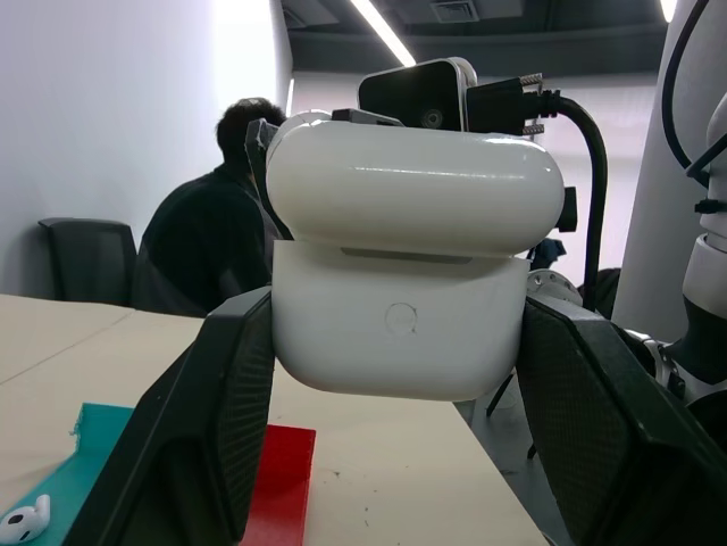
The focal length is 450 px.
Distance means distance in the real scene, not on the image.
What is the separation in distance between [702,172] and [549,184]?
1.019 feet

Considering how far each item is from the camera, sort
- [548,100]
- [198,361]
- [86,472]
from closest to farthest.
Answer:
1. [198,361]
2. [548,100]
3. [86,472]

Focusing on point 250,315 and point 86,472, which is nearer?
point 250,315

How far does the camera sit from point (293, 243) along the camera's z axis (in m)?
0.09

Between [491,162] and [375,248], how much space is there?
25 mm

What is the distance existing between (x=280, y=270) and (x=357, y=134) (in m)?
0.03

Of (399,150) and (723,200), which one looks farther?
(723,200)

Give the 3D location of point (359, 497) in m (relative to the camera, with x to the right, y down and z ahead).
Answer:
(-0.001, 0.144, 0.288)

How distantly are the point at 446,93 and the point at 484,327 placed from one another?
12.1 centimetres

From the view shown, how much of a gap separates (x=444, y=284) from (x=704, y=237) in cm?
30.4

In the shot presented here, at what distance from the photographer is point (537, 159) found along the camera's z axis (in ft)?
0.25

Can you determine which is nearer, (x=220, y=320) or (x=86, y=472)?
(x=220, y=320)

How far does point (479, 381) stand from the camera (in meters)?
0.09

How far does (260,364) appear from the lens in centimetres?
8.2

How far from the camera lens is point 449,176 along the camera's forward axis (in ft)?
0.24

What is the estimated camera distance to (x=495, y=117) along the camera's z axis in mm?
172

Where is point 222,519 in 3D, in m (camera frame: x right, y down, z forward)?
(-0.021, 0.036, 0.066)

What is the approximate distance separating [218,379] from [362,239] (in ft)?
0.11

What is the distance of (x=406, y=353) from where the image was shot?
0.280ft

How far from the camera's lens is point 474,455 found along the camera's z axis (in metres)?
0.37

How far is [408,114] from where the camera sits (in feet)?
0.60

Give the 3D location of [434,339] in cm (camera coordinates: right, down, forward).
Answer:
(1.4, 1.2, 8.5)

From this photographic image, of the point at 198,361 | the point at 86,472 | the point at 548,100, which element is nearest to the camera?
the point at 198,361
